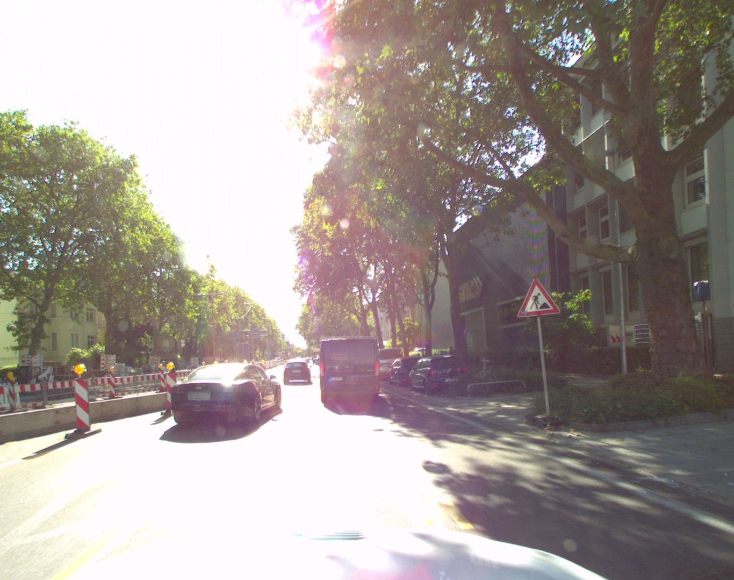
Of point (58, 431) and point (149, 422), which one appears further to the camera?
point (149, 422)

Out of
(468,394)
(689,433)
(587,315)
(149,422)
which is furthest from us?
(587,315)

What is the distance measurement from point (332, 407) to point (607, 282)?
1922cm

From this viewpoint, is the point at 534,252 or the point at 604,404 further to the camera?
the point at 534,252

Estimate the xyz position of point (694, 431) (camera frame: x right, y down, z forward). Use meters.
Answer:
(5.38, 2.36, 7.85)

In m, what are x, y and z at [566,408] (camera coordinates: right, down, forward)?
(3.95, 2.39, 9.32)

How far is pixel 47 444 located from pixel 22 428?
1.09 metres

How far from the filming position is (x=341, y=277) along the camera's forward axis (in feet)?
115

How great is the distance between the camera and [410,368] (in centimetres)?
2180

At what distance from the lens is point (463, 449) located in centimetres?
716

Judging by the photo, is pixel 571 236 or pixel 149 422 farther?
pixel 571 236

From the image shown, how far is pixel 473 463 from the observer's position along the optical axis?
6.25 m

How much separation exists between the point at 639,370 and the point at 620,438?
353cm

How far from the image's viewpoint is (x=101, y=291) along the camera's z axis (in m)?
33.8

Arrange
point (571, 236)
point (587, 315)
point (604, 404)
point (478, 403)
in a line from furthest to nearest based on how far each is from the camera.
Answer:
point (587, 315) → point (478, 403) → point (571, 236) → point (604, 404)

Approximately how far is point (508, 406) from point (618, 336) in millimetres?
10396

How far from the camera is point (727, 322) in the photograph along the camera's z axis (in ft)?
61.7

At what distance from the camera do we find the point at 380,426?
31.4ft

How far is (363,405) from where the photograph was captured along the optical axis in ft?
46.0

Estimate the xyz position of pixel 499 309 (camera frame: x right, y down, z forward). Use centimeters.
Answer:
(491, 81, 1789)

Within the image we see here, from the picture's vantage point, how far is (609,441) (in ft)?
24.9

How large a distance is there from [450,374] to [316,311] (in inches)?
1402

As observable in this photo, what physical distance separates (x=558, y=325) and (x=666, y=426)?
543 inches
